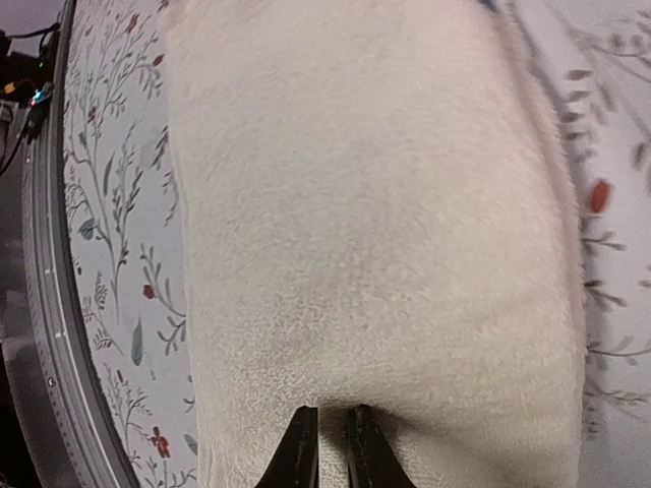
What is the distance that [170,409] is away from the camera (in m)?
0.148

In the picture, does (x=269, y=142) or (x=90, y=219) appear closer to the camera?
(x=269, y=142)

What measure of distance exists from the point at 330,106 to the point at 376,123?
17 mm

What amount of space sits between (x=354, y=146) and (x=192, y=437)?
0.483ft

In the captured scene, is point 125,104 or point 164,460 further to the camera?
point 125,104

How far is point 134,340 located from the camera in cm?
16.4

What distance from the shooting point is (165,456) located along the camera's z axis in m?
0.152

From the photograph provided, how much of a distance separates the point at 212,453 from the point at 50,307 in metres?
0.254

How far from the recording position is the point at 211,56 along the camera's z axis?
0.129 meters

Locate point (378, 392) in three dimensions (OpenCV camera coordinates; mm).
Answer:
(13, 39, 83)

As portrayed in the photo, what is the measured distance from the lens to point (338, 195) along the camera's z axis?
9.3 centimetres

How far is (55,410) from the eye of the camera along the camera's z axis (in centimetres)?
25.6

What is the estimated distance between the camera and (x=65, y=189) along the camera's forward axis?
0.235 meters

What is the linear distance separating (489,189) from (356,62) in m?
0.054

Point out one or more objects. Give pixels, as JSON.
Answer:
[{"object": "towel", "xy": [331, 447]}]

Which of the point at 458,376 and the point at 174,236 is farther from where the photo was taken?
the point at 174,236

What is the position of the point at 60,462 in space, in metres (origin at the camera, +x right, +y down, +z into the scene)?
(-0.324, 0.268, 0.274)

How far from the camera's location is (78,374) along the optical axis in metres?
0.216
